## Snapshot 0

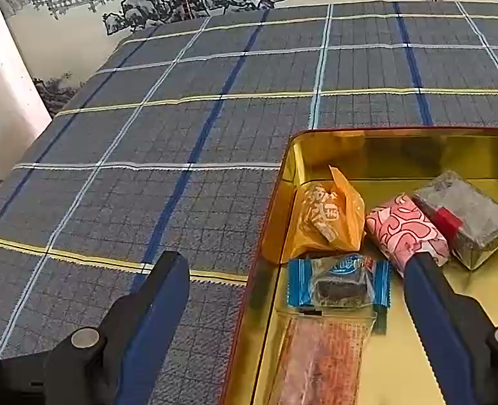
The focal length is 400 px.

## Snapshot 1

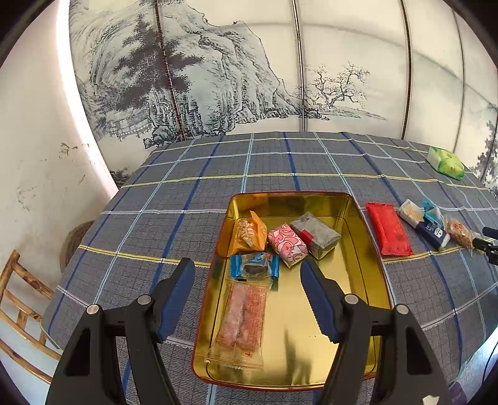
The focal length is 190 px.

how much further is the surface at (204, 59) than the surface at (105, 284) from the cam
0.295 m.

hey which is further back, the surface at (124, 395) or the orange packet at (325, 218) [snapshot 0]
The orange packet at (325, 218).

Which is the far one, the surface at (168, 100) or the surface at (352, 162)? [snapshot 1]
The surface at (168, 100).

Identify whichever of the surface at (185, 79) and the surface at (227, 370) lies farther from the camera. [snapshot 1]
The surface at (185, 79).

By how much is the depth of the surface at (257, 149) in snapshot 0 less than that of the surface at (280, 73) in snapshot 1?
0.221 m.

